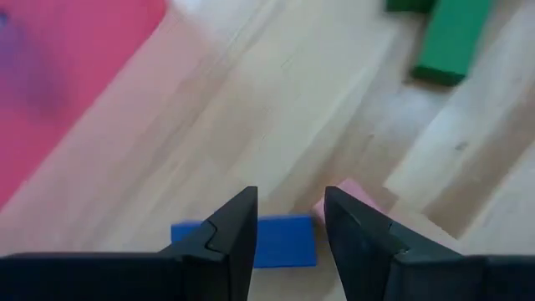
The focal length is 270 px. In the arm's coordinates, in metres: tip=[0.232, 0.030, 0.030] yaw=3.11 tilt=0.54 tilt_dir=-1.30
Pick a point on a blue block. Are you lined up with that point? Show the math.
Blue block: at (285, 238)
Going straight down, the gripper lands at: (301, 199)
Gap right in the picture ≈ -0.006 m
Gap up in the picture ≈ -0.018 m
Picture right, in the arm's axes = (cos(yaw), sin(yaw)) = (cos(3.11), sin(3.11)) = (-1.000, 0.032)
Picture up, in the arm's axes = (-sin(yaw), cos(yaw)) = (-0.032, -1.000)
Move = gap right · picture right + gap up · picture up = -0.006 · (-1.000, 0.032) + (-0.018) · (-0.032, -1.000) = (0.007, 0.018) m
Target = tip + move = (0.232, 0.030) + (0.007, 0.018) = (0.239, 0.048) m
Length of the move = √(0.007² + 0.018²) = 0.019 m
Lined up (within 0.02 m)? 0.019 < 0.02, so yes
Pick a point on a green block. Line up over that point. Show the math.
Green block: at (460, 17)
Going straight down, the gripper lands at: (301, 199)
Gap right in the picture ≈ 0.082 m
Gap up in the picture ≈ 0.089 m
Picture right, in the arm's axes = (cos(yaw), sin(yaw)) = (cos(3.11), sin(3.11)) = (-1.000, 0.032)
Picture up, in the arm's axes = (-sin(yaw), cos(yaw)) = (-0.032, -1.000)
Move = gap right · picture right + gap up · picture up = 0.082 · (-1.000, 0.032) + 0.089 · (-0.032, -1.000) = (-0.085, -0.086) m
Target = tip + move = (0.232, 0.030) + (-0.085, -0.086) = (0.147, -0.056) m
Length of the move = √((-0.085)² + (-0.086)²) = 0.121 m
Lined up already (within 0.02 m)? 0.121 ≥ 0.02, so no
